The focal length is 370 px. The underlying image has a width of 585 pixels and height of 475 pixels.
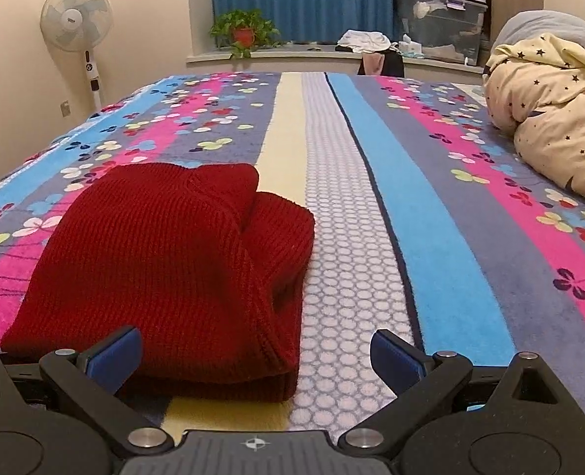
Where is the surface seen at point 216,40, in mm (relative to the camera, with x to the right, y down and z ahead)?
(-479, -1327, 2194)

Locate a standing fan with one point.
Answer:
[78,38]

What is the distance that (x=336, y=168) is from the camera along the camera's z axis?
0.651 m

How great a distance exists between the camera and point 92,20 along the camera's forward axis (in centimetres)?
158.8

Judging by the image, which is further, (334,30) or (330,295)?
(334,30)

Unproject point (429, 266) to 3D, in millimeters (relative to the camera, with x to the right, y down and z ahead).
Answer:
(161, 33, 412)

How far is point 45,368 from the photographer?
70mm

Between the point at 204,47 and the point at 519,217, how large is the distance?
2.285m

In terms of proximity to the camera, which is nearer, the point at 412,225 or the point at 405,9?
the point at 412,225

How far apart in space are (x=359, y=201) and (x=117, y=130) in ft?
2.340

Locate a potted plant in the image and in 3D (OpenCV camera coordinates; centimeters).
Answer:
[243, 33], at (-28.4, -130.5, 208.5)

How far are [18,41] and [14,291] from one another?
1.882 meters

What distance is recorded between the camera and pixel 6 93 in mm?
1364

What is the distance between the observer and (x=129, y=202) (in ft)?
1.083

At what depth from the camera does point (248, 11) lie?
2.066 metres

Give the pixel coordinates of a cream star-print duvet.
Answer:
(575,146)

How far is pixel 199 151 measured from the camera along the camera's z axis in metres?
0.732

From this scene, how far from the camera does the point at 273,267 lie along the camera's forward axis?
0.301m

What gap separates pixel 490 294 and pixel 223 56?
2.107m

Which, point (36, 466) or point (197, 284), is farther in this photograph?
point (197, 284)
